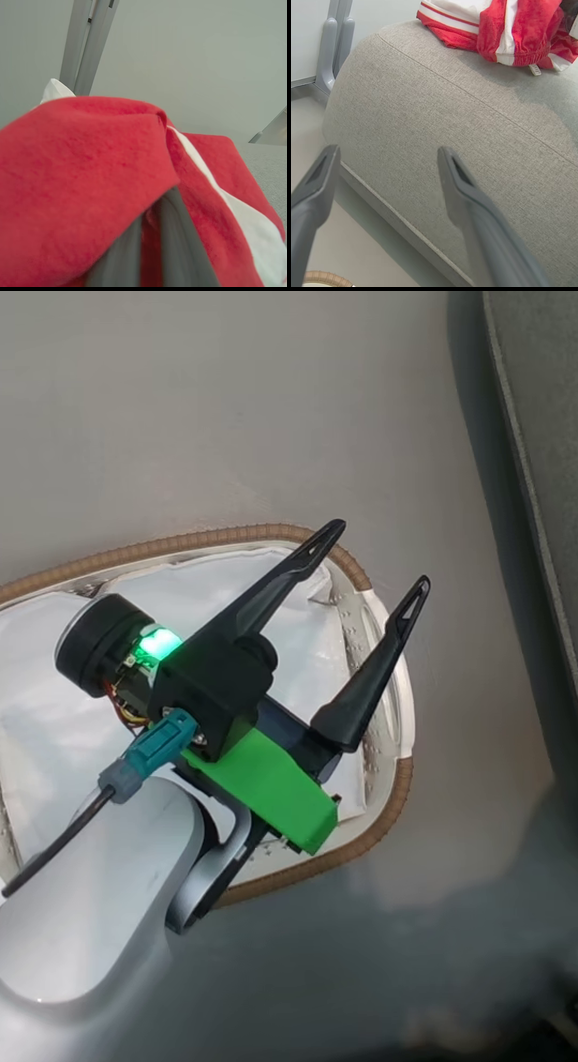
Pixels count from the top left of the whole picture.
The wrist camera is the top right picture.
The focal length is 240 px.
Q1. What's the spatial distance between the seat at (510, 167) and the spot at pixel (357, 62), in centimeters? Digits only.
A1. 24.5

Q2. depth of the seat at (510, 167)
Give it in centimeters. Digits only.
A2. 28.8

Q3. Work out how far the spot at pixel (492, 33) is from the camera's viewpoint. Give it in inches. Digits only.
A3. 11.7

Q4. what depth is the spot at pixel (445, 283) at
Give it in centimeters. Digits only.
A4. 46.2

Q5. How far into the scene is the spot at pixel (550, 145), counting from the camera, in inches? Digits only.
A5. 11.5

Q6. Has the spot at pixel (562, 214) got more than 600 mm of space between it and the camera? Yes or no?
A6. no

